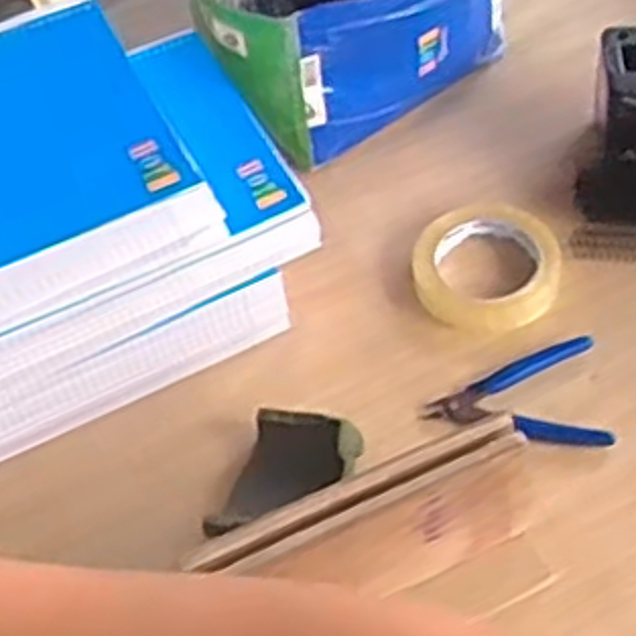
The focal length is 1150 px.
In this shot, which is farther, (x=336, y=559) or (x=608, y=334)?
(x=608, y=334)

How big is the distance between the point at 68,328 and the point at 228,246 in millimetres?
115

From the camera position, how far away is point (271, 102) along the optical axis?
2.927 ft

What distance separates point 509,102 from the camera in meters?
1.022

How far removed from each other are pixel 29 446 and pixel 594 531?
0.385 metres

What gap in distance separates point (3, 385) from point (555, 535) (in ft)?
1.207

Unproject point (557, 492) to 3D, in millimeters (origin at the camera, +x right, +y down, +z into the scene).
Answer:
(152, 111, 717)

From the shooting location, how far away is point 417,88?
0.928 metres

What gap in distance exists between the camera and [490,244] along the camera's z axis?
869mm

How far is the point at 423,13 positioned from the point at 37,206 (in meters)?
0.338

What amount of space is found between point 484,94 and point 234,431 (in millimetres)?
420

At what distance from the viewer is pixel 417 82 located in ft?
3.021

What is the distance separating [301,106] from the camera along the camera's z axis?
895 mm

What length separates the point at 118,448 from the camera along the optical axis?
0.820 metres

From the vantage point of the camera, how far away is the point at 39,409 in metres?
0.797

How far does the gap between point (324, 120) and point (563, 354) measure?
27.1cm

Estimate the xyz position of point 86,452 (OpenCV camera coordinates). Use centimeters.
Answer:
(-15.8, 9.3, 82.6)

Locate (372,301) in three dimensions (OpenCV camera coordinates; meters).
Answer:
(0.042, -0.012, 0.855)

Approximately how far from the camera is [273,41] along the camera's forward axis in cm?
85.8
